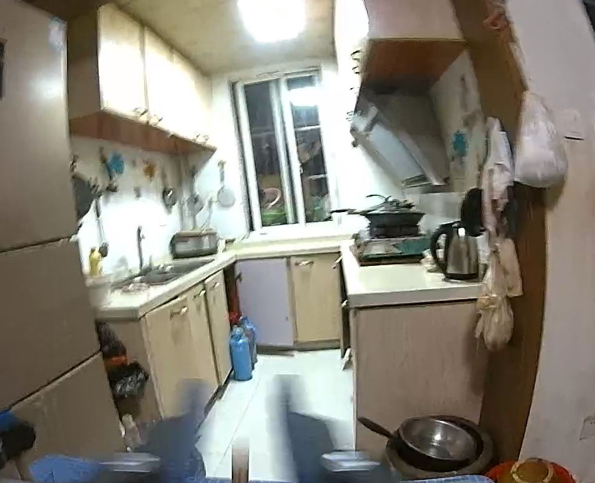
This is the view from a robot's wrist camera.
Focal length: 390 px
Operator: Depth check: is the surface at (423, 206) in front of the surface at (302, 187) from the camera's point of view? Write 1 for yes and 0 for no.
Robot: 1
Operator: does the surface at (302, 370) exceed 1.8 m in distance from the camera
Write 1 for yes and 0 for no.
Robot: 1
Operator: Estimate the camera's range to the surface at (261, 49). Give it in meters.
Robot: 2.70 m from the camera.
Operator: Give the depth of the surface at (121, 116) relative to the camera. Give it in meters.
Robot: The surface at (121, 116) sits about 1.67 m away.
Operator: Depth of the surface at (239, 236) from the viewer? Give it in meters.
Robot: 3.21 m.
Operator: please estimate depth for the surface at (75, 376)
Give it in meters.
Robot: 0.85 m or so.
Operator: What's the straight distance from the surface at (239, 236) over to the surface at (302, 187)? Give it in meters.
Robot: Around 0.67 m, point to point.
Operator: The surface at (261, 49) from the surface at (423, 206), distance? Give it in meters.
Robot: Looks like 1.66 m.
